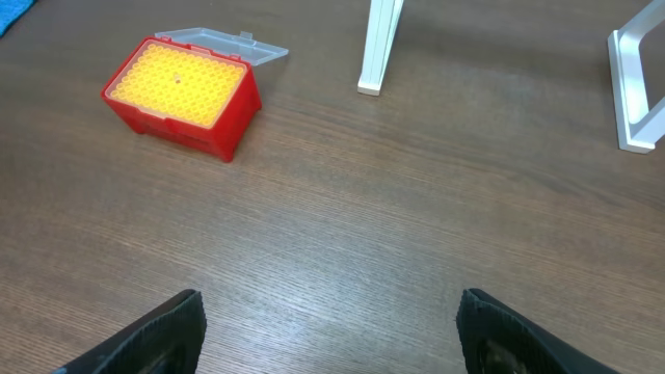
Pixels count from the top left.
Estimate the camera's range to the tip box located at column 183, row 94. Tell me briefly.
About 31.6 cm.
In which direction and by how much should the end effector translate sideways to align with the tip box located at column 183, row 94? Answer in a sentence.
I'd say 14.3 cm to the left.
What vertical correction in the tool frame aligns the tool tip with the tip box located at column 183, row 94? Answer in a sentence.
I'd say 0.5 cm up.
